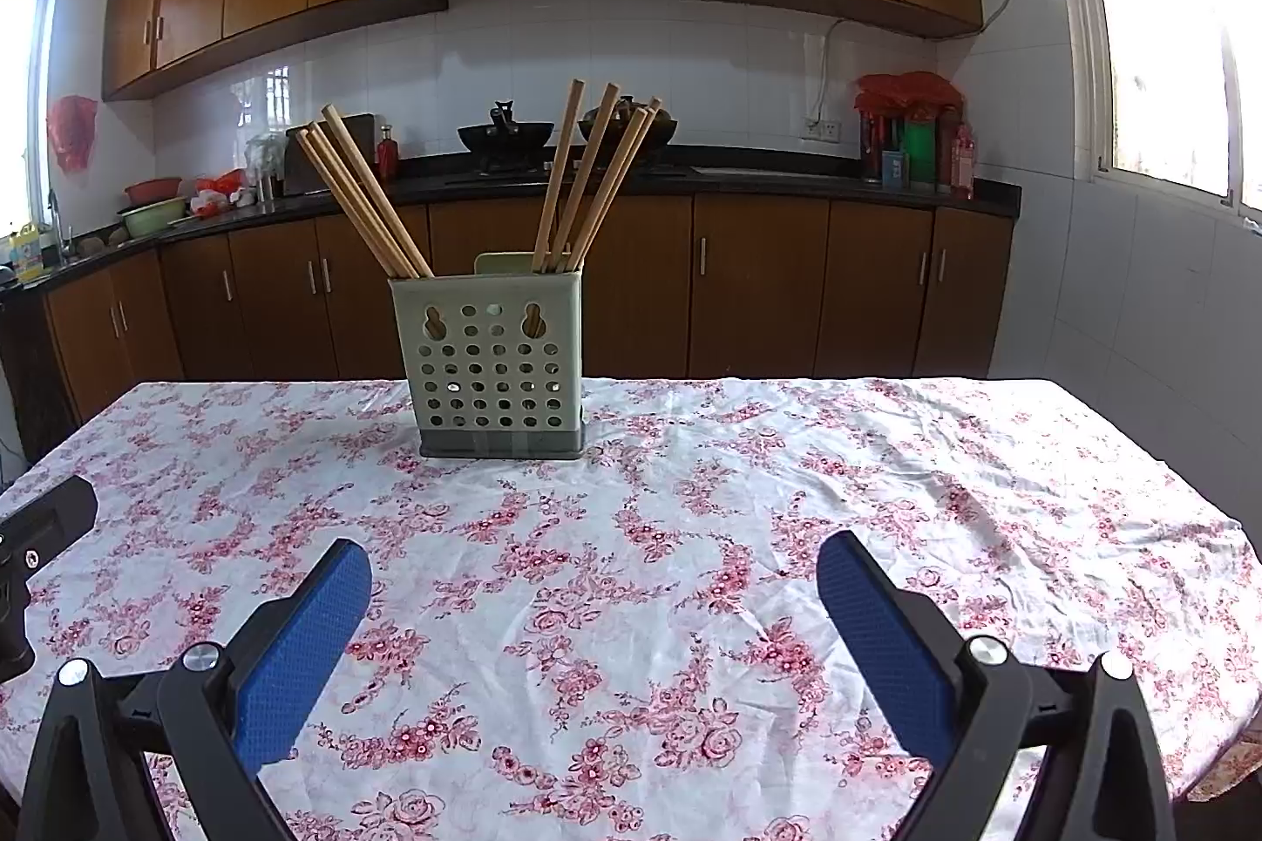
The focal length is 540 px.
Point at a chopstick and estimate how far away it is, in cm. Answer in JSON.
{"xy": [390, 222], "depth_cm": 31.7}
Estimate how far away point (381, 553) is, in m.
0.294
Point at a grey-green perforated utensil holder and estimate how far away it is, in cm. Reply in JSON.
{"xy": [491, 388], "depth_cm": 37.3}
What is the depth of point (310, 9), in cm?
128.8
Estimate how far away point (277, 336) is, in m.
1.567
